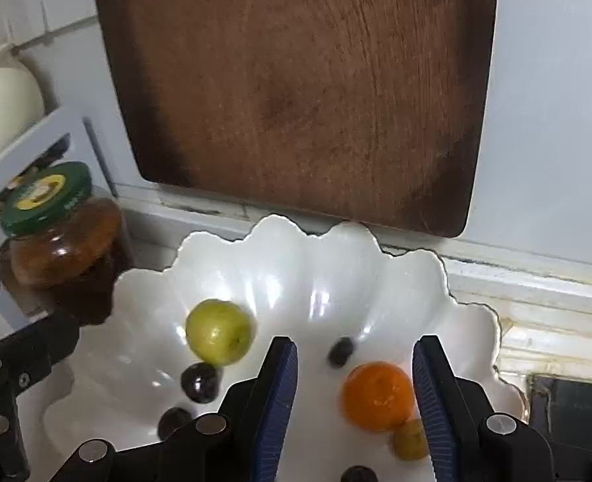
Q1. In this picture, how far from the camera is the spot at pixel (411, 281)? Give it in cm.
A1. 27.2 centimeters

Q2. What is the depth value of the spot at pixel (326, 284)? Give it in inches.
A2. 12.1 inches

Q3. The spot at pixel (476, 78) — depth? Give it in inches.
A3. 6.7 inches

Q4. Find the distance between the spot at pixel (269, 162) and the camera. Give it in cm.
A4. 26.3 centimeters

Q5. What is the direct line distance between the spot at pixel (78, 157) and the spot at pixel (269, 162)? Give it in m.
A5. 0.220 meters

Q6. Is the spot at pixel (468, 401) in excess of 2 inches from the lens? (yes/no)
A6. yes

